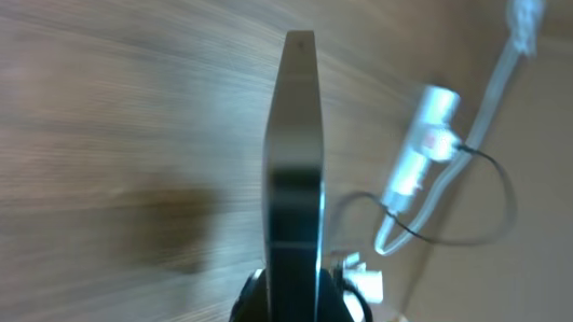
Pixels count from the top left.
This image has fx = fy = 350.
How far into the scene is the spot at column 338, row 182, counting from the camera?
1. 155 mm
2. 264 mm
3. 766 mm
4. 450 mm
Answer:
4. 450 mm
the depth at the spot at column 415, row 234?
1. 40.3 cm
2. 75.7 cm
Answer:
2. 75.7 cm
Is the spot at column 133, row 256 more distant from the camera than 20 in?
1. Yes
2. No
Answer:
2. No
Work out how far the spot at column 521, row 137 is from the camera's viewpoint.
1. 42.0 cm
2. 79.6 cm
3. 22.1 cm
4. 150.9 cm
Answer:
2. 79.6 cm
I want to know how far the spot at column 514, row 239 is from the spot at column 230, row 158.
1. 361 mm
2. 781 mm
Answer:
2. 781 mm
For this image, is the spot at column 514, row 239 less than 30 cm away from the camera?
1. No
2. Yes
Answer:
1. No
